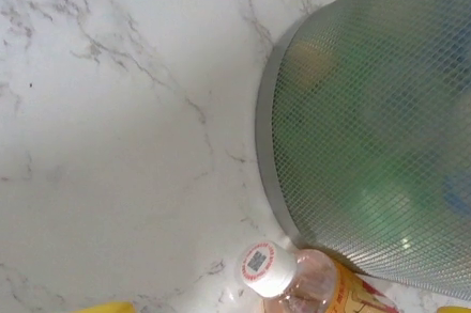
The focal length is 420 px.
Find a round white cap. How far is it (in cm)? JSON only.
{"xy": [267, 267], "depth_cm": 23.9}
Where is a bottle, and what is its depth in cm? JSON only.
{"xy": [317, 301], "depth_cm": 25.1}
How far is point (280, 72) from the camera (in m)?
0.274
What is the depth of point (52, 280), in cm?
19.8
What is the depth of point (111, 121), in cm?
21.6
